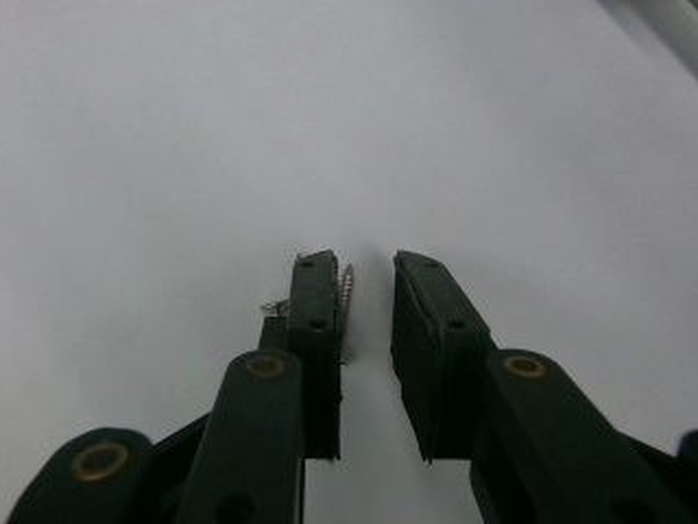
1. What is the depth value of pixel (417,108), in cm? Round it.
12 centimetres
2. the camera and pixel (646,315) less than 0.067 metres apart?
No
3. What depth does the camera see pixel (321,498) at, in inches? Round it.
4 inches
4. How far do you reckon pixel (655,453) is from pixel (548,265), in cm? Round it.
6 centimetres
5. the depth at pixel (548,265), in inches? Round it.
5 inches
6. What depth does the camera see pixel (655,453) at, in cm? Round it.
6 centimetres
